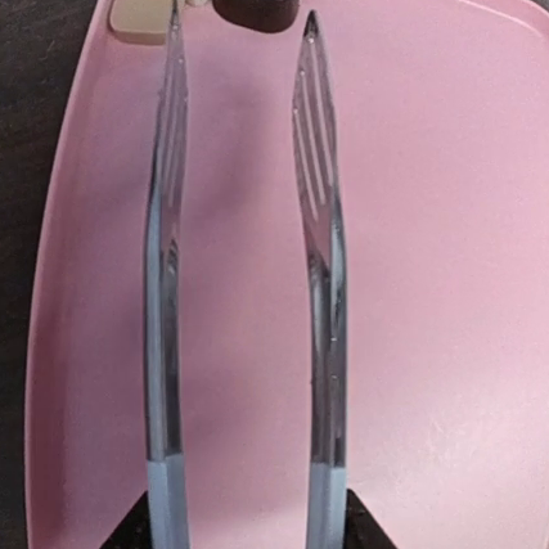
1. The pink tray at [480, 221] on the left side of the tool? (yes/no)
no
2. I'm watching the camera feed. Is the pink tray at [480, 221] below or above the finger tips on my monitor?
above
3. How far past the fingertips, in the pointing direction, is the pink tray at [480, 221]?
3.2 in
